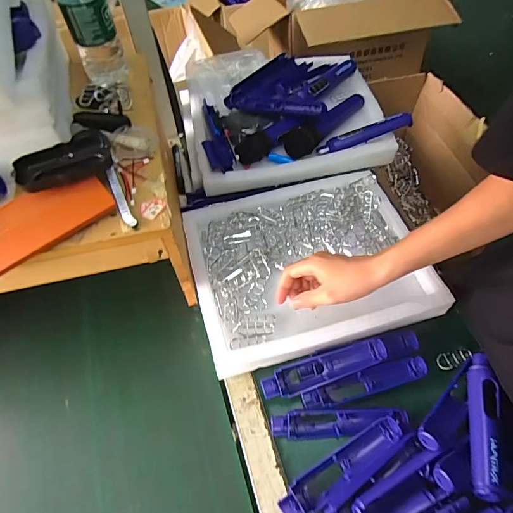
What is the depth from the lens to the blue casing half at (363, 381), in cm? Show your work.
Edges: (302, 404), (425, 363)
Actual size across the view ~ 17.9 cm
Size in pixels = sqrt((425 - 302)**2 + (404 - 363)**2) = 130 px
Focal length ~ 380 px
Depth = focal length * actual size / size in pixels = 380 * 17.9 / 130 = 52.3 cm
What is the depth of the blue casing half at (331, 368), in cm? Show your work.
Edges: (262, 390), (385, 347)
Actual size across the view ~ 17.9 cm
Size in pixels = sqrt((385 - 262)**2 + (390 - 347)**2) = 130 px
Depth = focal length * actual size / size in pixels = 380 * 17.9 / 130 = 52.3 cm
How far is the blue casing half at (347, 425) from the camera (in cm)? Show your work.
Edges: (270, 425), (408, 421)
Actual size across the view ~ 17.9 cm
Size in pixels = sqrt((408 - 270)**2 + (425 - 421)**2) = 138 px
Depth = focal length * actual size / size in pixels = 380 * 17.9 / 138 = 49.3 cm
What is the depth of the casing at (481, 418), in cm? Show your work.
Edges: (483, 355), (482, 499)
Actual size across the view ~ 17.8 cm
Size in pixels = sqrt((483 - 482)**2 + (499 - 355)**2) = 144 px
Depth = focal length * actual size / size in pixels = 380 * 17.8 / 144 = 47.0 cm
